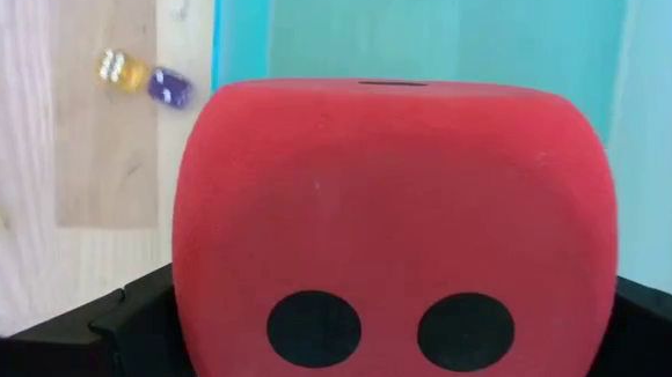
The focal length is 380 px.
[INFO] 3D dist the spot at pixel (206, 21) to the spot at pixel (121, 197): 3.6 in
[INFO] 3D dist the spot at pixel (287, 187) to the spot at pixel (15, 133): 7.2 in
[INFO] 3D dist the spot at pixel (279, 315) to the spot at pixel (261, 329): 0.2 in
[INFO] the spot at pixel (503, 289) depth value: 2.4 in
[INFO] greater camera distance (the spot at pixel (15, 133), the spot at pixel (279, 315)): The spot at pixel (15, 133)
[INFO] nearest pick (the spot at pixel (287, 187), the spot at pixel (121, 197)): The spot at pixel (287, 187)
